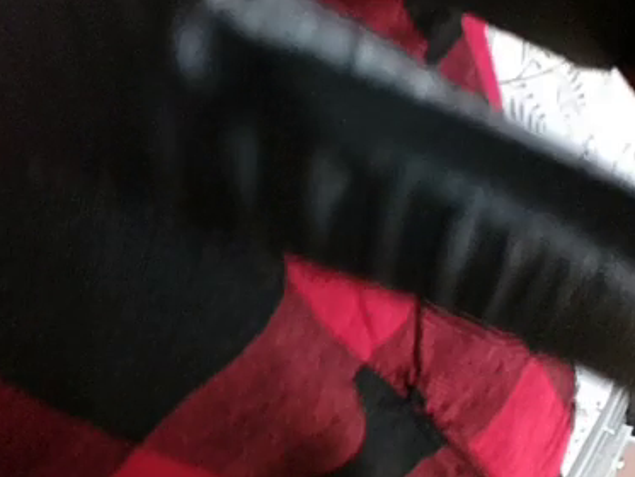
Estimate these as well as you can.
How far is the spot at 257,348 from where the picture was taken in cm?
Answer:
8.4 centimeters
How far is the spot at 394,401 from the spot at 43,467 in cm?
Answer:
7.2 centimeters
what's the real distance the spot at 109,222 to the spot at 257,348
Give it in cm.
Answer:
3.1 centimeters
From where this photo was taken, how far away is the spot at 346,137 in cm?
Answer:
2.9 centimeters
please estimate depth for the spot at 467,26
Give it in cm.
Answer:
11.2 centimeters
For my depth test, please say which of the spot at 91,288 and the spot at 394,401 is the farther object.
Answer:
the spot at 394,401
